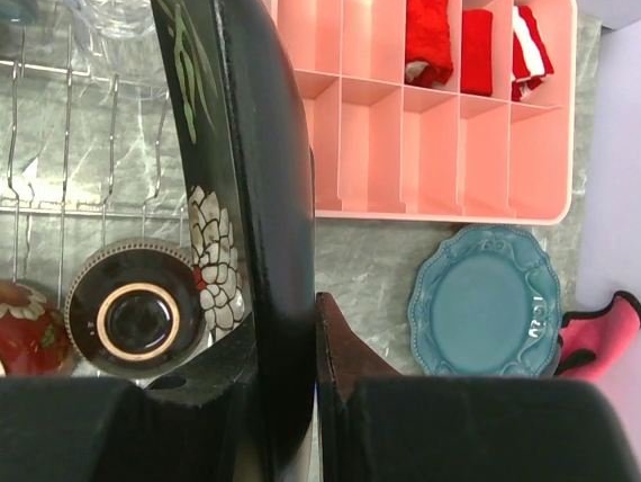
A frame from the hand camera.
whats closer to the camera point (231,97) or point (357,99) point (231,97)
Guess how far point (494,266) is from the lens. In centimeters, please. A rough figure will do. 50
Find the depth of point (472,273). In centimeters, please. A rough figure will do. 49
Is it the case that point (308,320) is closer to the camera than point (457,43)? Reply YES or NO. YES.
How far is point (361,46) from me, looking through this camera in centimeters? A rough figure will do. 45
Say how far point (231,97) is from point (357,99). In centimeters, please. A rough figure will do. 37
How far are point (494,266) and point (361,46) from each other in centimeters? A rough figure will do. 28
